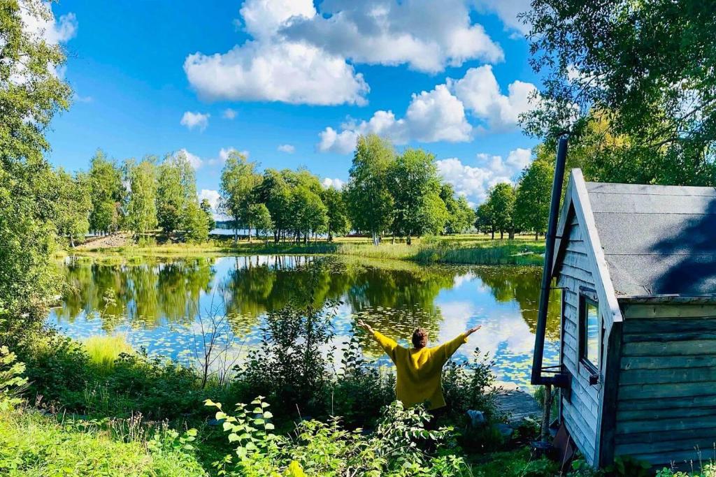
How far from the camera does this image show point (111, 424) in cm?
617

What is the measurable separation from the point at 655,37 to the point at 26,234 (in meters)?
17.6

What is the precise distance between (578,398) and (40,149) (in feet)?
48.6

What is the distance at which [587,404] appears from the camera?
5320mm

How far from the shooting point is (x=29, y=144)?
1283 centimetres

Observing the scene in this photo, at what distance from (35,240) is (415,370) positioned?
12.2m

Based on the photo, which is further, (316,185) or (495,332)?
(316,185)

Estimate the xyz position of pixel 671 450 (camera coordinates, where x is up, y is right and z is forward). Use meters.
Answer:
(-2.31, 3.42, 4.96)

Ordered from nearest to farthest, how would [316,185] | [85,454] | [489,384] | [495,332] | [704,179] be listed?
1. [85,454]
2. [489,384]
3. [704,179]
4. [495,332]
5. [316,185]

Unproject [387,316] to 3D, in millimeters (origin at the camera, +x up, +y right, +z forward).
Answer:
(-3147, 1166, 18312)

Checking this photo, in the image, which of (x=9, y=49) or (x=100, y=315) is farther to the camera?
(x=100, y=315)

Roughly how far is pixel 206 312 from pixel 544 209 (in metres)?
34.0

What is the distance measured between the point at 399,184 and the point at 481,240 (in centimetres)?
1940

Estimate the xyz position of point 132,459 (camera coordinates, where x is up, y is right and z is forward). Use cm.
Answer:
(-202, -206, 416)

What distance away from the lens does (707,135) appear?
10617mm

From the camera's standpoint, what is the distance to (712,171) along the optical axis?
1021 cm

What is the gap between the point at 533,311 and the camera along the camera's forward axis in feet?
63.8

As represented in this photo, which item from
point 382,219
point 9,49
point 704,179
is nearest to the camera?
point 704,179

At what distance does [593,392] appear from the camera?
512 cm

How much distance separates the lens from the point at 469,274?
105 feet

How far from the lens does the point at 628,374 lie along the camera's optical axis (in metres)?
4.79

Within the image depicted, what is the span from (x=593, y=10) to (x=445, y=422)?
12230 millimetres

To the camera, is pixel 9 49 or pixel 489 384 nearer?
pixel 489 384
